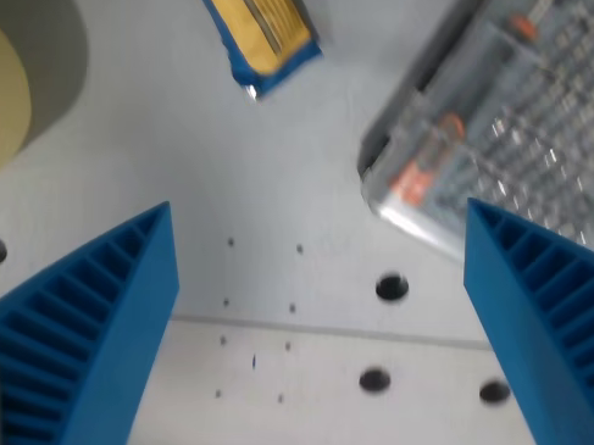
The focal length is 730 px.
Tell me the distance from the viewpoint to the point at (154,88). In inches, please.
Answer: 14 in
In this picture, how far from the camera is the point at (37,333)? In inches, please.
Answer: 4 in
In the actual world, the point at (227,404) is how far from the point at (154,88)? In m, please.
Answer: 0.19 m
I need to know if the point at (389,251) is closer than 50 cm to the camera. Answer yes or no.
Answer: yes
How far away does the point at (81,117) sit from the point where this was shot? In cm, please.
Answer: 36 cm
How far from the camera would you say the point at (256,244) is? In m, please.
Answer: 0.39 m
